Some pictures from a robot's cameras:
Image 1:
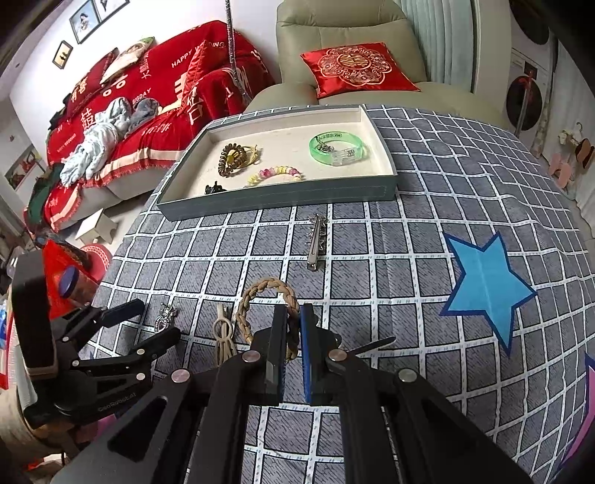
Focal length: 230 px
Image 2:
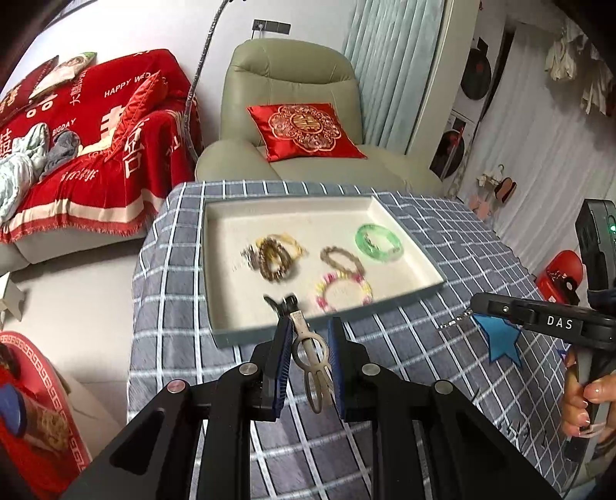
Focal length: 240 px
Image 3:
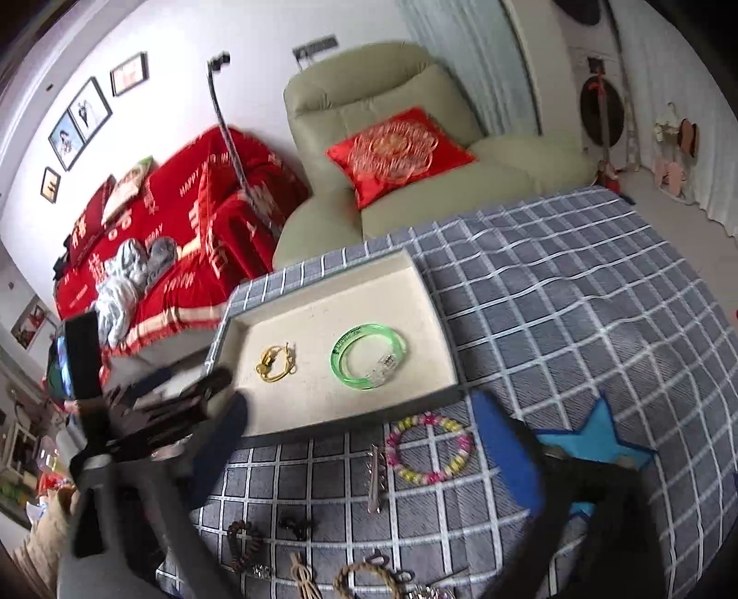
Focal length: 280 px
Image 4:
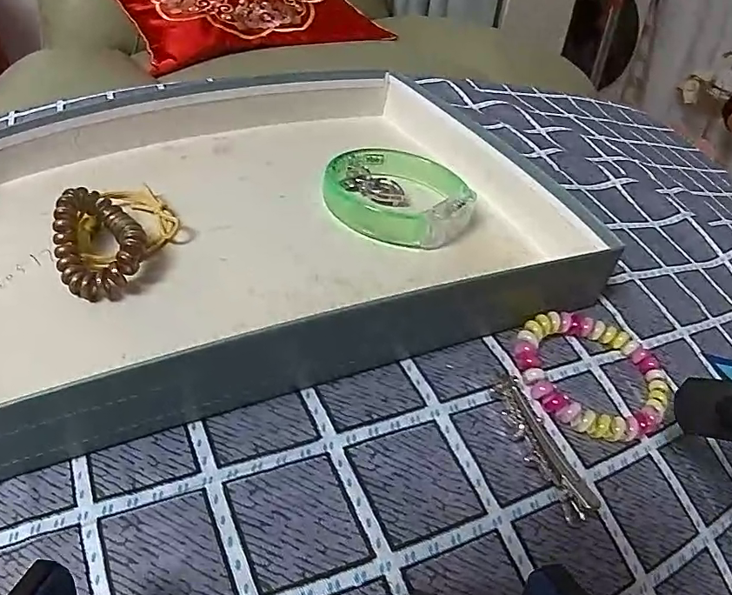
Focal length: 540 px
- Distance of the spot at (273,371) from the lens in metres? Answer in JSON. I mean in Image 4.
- {"value_m": 0.163}
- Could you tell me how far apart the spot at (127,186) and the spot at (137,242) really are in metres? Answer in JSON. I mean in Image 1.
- {"value_m": 1.174}
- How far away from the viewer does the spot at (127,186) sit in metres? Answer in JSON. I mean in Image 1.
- {"value_m": 1.076}
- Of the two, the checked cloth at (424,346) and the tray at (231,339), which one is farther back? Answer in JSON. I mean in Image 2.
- {"value": "checked cloth"}
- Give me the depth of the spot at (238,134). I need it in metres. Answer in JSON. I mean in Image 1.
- {"value_m": 0.379}
